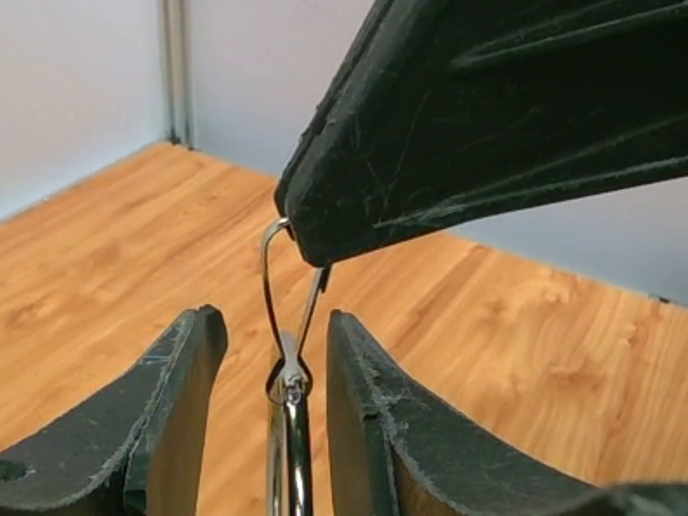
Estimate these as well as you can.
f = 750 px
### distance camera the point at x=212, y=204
It's roughly 85.0 centimetres from the lens.

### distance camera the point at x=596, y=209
It's roughly 81.6 centimetres from the lens.

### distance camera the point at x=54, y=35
It's roughly 80.2 centimetres from the lens.

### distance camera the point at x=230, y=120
It's roughly 99.8 centimetres from the lens.

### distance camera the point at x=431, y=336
It's roughly 67.9 centimetres from the lens.

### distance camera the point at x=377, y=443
It's roughly 8.6 centimetres from the lens.

